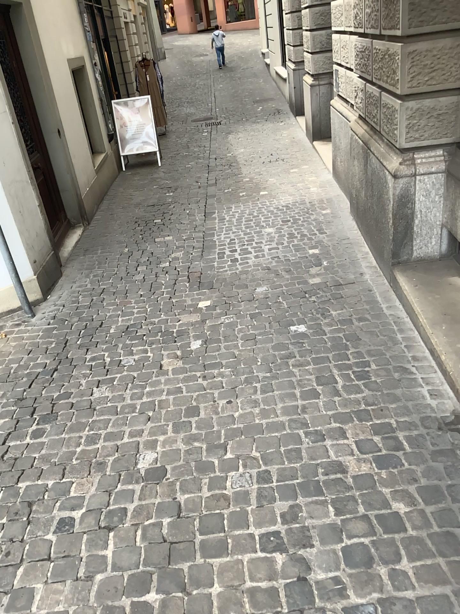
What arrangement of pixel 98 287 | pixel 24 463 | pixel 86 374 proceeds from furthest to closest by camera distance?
pixel 98 287, pixel 86 374, pixel 24 463

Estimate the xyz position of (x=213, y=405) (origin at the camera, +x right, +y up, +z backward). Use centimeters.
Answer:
(-8, -53, -259)

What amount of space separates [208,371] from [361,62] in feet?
7.77

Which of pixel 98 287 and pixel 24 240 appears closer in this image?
pixel 24 240

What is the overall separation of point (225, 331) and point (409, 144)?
1.65 m

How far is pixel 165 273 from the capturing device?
440cm

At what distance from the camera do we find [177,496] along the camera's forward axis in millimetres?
2055

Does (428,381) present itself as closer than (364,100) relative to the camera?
Yes

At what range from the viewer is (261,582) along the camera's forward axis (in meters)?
1.67

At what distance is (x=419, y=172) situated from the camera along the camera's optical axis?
10.6 feet

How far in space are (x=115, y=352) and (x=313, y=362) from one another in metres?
1.26

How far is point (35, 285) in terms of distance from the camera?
13.1 feet

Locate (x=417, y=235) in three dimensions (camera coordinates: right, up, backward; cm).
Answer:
(126, 44, -342)

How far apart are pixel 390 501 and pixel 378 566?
28cm

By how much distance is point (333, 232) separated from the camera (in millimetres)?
4766

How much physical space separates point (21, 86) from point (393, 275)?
11.7ft

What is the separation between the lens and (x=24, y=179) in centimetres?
399

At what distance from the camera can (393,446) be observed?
216cm

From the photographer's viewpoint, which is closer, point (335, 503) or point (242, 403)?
point (335, 503)

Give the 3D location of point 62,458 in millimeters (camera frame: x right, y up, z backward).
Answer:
(-769, -728, -2354)

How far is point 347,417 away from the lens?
2373 mm

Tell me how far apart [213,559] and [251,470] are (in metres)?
0.44

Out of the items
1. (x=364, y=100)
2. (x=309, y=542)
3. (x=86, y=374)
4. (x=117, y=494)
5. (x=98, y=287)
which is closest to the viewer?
(x=309, y=542)
